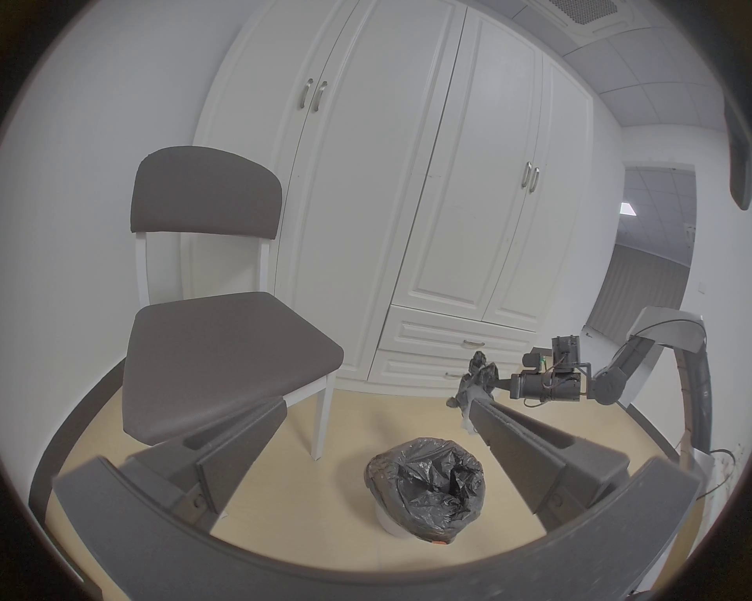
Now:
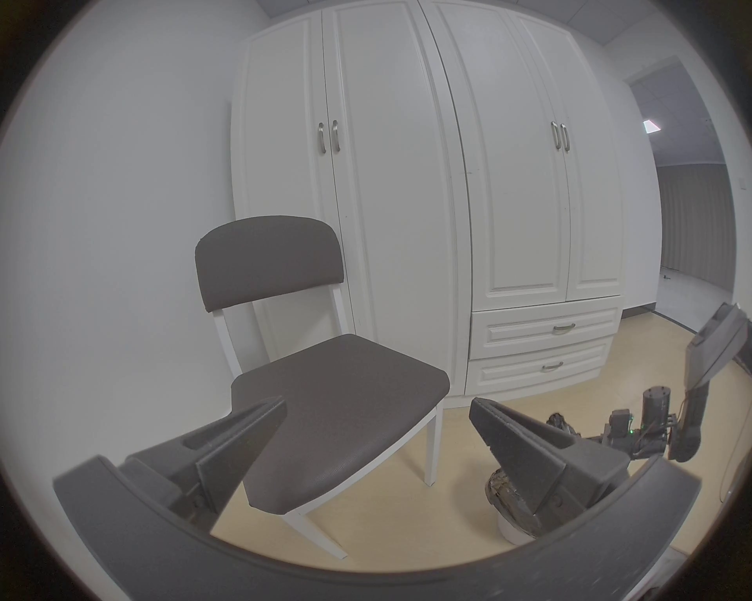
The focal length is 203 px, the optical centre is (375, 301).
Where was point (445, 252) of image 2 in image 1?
[381, 240]
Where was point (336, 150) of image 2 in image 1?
[314, 110]
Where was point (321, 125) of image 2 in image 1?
[310, 80]
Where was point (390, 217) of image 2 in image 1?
[340, 190]
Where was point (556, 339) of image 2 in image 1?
[463, 351]
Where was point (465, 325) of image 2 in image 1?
[381, 315]
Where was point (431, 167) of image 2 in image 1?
[397, 158]
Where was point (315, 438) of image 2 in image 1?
[197, 379]
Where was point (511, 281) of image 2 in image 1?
[435, 287]
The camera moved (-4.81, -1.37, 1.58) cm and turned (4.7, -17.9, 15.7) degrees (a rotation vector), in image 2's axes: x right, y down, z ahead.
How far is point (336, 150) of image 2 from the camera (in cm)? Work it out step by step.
Same point in image 1: (314, 110)
Lens distortion: too large to triangulate
Depth ≈ 53.7 cm
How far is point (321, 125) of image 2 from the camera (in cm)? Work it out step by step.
Same point in image 1: (310, 80)
Lens distortion: too large to triangulate
Depth ≈ 50.9 cm
